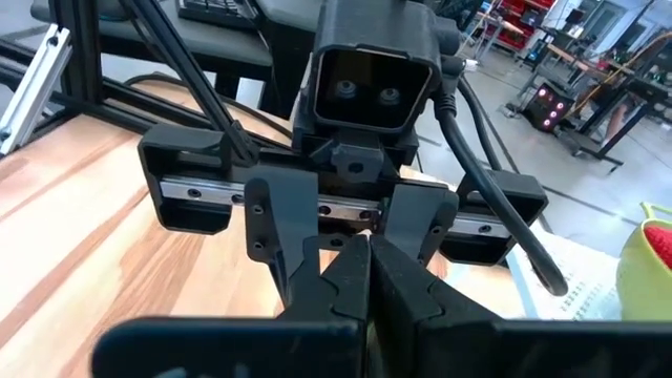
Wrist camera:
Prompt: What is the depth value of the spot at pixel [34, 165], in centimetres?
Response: 36.0 centimetres, roughly.

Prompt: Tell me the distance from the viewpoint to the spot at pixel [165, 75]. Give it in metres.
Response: Depth: 0.563 metres.

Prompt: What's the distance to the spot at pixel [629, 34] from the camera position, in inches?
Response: Maybe 150.7 inches.

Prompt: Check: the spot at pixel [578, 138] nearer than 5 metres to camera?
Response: Yes.

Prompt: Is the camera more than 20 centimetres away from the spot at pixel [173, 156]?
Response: No.

